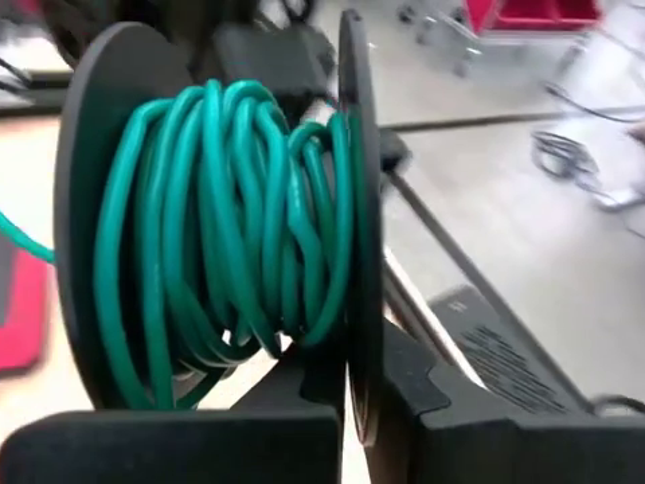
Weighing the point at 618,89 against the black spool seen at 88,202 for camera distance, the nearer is the black spool seen at 88,202.
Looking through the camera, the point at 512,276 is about 5.5 ft away.
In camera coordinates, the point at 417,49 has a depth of 9.5 ft.
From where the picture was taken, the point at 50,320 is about 1.1 ft away.
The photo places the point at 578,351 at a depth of 4.9 ft.
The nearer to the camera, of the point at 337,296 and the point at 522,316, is the point at 337,296.
